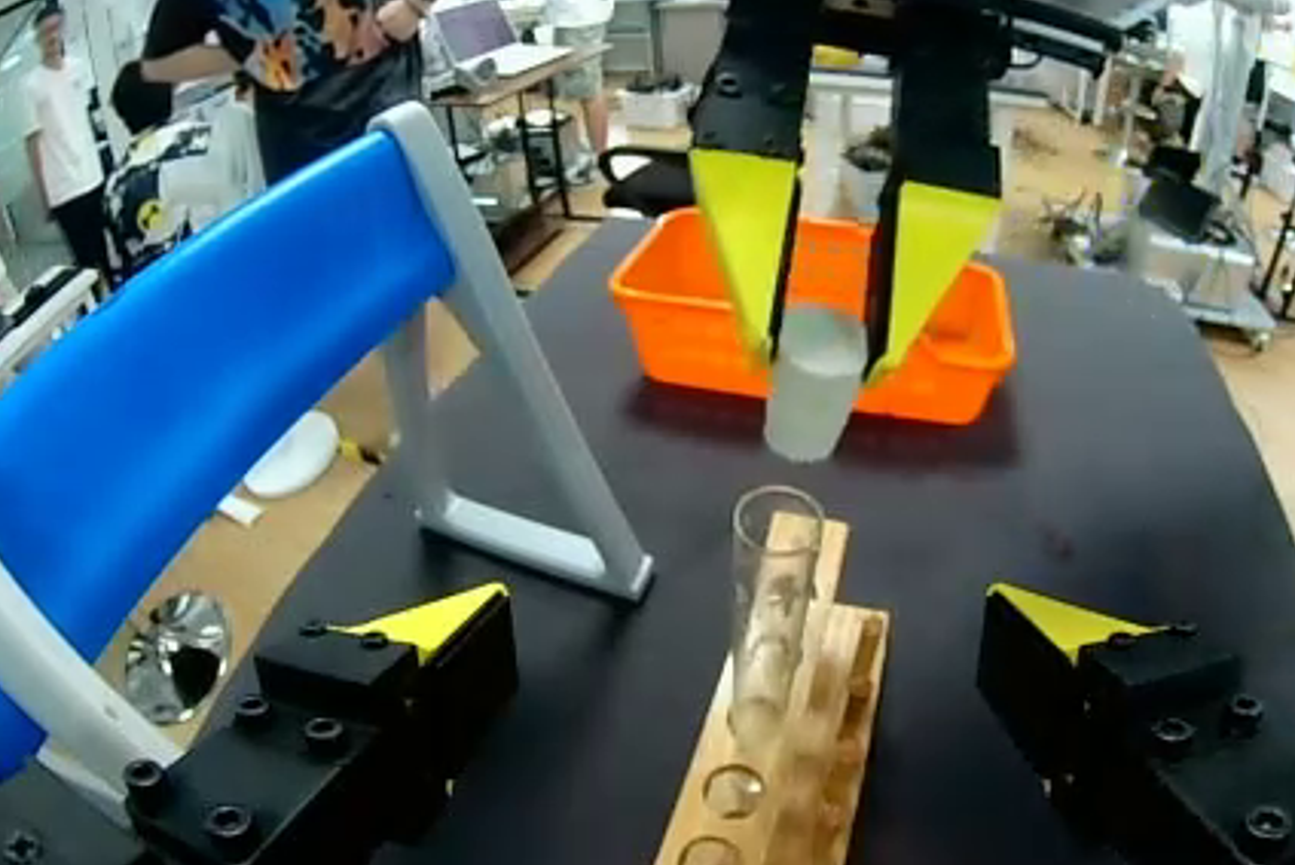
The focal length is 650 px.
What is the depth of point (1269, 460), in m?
1.366
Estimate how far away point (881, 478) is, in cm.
42.9
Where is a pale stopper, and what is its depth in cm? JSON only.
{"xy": [810, 386], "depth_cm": 11.7}
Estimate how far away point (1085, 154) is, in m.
3.531
